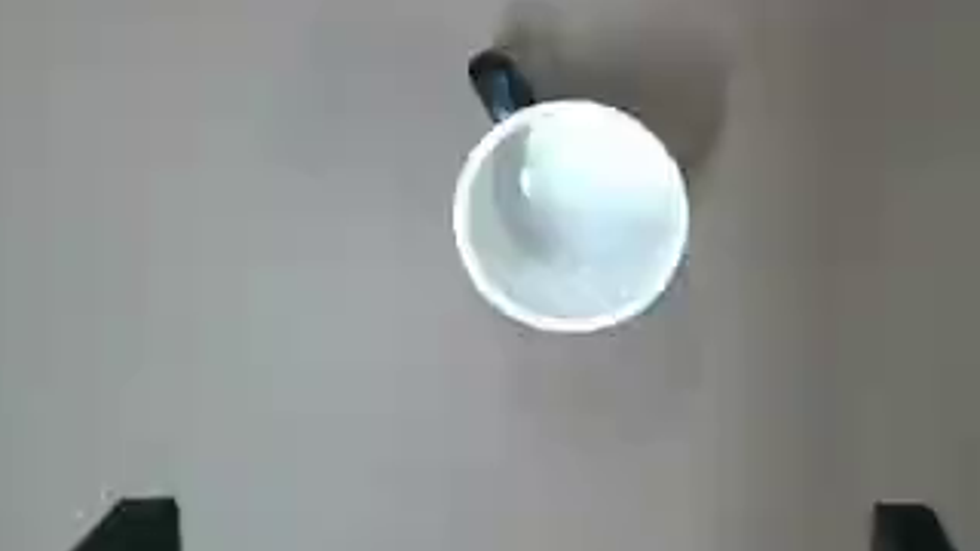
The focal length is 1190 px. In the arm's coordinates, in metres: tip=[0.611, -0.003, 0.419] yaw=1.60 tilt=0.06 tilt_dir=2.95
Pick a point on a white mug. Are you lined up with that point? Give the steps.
White mug: at (534, 234)
Going straight down, the gripper lands at: (581, 190)
Error right in the picture ≈ -0.023 m
Error up in the picture ≈ -0.021 m
Picture right, in the arm's axes = (cos(yaw), sin(yaw)) = (cos(1.60), sin(1.60)) = (-0.029, 1.000)
Picture up, in the arm's axes = (-sin(yaw), cos(yaw)) = (-1.000, -0.029)
Move = error right × picture right + error up × picture up = -0.023 × (-0.029, 1.000) + (-0.021) × (-1.000, -0.029) = (0.022, -0.022) m
Target = tip + move = (0.611, -0.003) + (0.022, -0.022) = (0.633, -0.025) m
Length of the move = √(0.022² + (-0.022)²) = 0.031 m
Lined up (within 0.02 m)? 0.031 ≥ 0.02, so no
